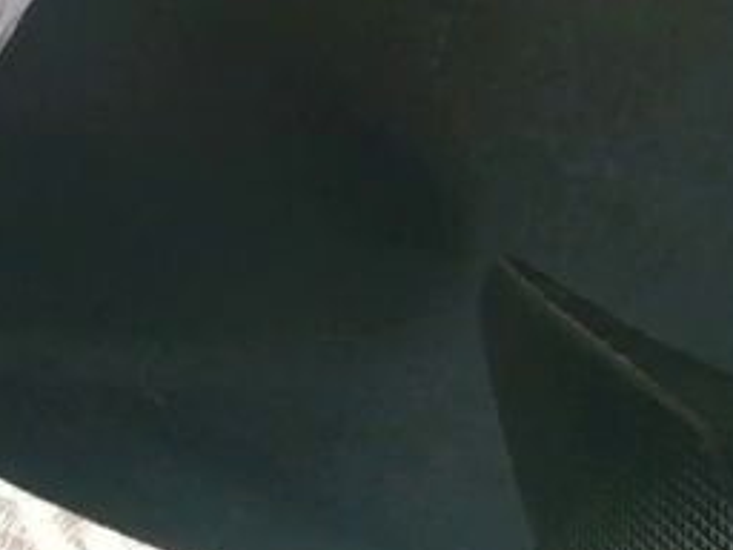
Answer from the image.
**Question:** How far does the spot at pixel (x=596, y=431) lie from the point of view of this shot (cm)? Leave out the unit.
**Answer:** 11.2

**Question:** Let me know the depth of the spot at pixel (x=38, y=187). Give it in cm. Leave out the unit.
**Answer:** 14.5

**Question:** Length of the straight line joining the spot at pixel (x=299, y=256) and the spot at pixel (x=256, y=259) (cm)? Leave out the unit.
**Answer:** 0.6

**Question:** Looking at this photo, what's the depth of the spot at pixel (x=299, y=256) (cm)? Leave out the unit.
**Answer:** 15.8

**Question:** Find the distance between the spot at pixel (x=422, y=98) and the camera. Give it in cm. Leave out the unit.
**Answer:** 15.1

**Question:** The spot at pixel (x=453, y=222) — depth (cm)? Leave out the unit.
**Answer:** 16.2

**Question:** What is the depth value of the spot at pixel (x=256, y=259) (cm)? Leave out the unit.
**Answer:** 15.7

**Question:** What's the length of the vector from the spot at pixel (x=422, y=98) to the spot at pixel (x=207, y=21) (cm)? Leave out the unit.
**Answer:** 3.1

